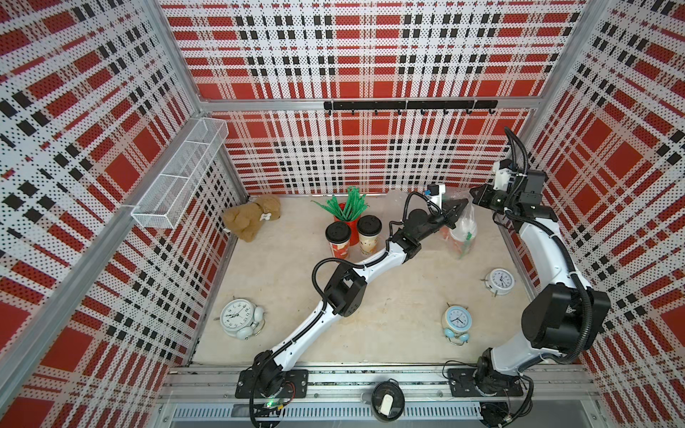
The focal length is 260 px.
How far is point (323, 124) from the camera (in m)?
0.995
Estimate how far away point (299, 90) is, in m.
0.890
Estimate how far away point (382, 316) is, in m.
0.883
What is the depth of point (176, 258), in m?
0.814
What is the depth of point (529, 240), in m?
0.563
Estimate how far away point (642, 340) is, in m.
0.616
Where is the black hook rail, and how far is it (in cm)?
(370, 105), 89.9 cm
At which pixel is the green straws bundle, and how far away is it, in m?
(356, 203), 0.974 m
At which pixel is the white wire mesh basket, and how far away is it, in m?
(167, 199), 0.709 m
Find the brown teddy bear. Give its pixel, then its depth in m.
(245, 220), 0.993 m
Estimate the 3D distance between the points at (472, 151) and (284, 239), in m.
0.866
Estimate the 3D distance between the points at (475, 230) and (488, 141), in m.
0.434
